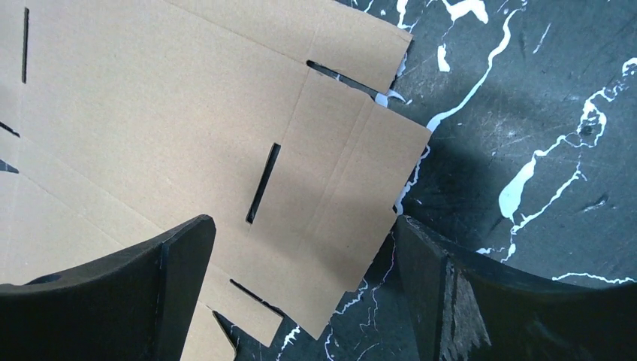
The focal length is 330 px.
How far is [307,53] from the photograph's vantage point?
156 millimetres

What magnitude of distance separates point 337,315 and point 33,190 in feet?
0.816

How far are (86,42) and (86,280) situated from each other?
194 millimetres

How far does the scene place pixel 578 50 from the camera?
122 mm

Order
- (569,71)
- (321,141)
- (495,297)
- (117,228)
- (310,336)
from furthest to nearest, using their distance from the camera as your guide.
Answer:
(117,228)
(310,336)
(321,141)
(569,71)
(495,297)

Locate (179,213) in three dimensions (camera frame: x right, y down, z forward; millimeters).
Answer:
(-87, 19, 202)

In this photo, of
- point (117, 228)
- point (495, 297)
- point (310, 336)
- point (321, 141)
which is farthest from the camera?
point (117, 228)

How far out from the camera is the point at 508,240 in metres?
0.142

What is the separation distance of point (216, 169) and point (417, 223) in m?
0.116

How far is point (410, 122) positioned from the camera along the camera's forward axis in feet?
0.480

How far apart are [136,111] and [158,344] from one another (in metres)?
0.151

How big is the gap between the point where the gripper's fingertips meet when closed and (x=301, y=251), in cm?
3.4

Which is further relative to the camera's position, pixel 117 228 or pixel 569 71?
pixel 117 228

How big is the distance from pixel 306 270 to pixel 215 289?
66 millimetres

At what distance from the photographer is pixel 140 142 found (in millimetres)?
202

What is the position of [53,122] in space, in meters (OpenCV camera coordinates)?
(-0.186, -0.043, 0.225)

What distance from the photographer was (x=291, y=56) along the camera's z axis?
159mm

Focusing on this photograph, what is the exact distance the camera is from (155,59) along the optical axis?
186mm

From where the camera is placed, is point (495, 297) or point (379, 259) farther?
point (379, 259)

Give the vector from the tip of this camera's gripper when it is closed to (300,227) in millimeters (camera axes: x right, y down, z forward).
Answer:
(-2, 6, 26)

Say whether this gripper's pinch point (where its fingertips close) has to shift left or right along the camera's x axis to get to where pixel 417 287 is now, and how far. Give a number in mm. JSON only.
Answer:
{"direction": "right", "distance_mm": 43}

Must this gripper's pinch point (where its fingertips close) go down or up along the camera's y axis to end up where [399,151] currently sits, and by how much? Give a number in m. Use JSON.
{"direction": "up", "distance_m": 0.033}

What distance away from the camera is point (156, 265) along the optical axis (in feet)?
0.315

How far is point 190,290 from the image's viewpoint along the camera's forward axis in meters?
0.122

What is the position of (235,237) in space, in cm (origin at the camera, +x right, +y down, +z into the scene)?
(-4.9, 3.1, 19.0)

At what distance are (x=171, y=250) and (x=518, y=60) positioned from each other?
14.8 centimetres

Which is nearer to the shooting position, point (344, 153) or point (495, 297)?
point (495, 297)
